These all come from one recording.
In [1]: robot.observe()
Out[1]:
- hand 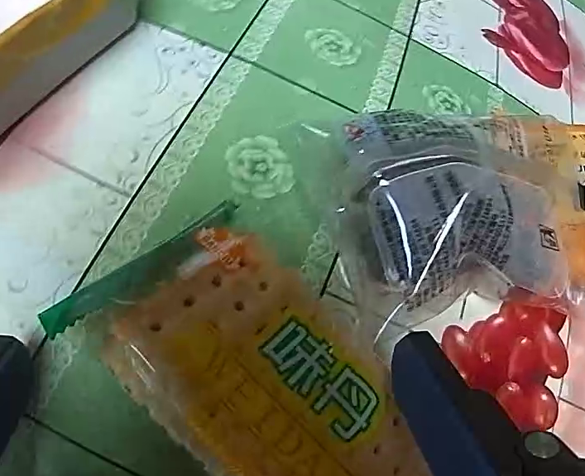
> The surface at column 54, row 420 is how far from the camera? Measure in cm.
11 centimeters.
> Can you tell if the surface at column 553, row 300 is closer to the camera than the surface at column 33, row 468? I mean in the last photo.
No.
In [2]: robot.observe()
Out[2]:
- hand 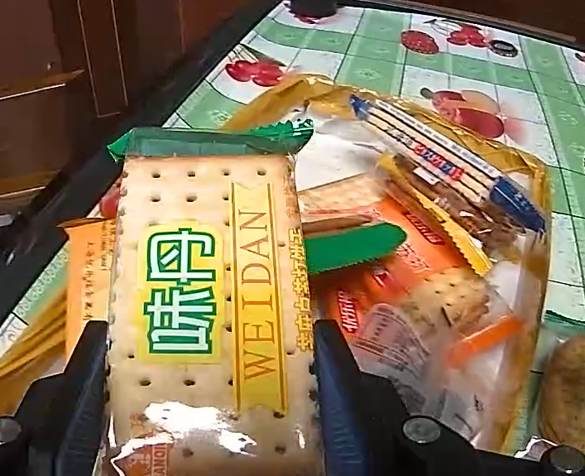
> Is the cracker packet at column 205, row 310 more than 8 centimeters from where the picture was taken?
Yes.
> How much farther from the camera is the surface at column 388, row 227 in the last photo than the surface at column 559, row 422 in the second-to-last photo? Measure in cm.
5 centimeters.
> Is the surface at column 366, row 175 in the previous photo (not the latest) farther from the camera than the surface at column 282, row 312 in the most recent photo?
Yes.
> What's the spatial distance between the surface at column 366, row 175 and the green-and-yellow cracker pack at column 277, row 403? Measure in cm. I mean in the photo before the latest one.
6 centimeters.
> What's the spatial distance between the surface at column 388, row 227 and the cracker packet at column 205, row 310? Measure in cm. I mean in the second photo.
11 centimeters.
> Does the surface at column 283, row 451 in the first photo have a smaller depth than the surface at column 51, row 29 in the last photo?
Yes.
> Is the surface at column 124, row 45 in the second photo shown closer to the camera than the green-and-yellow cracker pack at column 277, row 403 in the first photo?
No.
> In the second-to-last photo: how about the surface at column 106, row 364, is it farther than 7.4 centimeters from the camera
Yes.
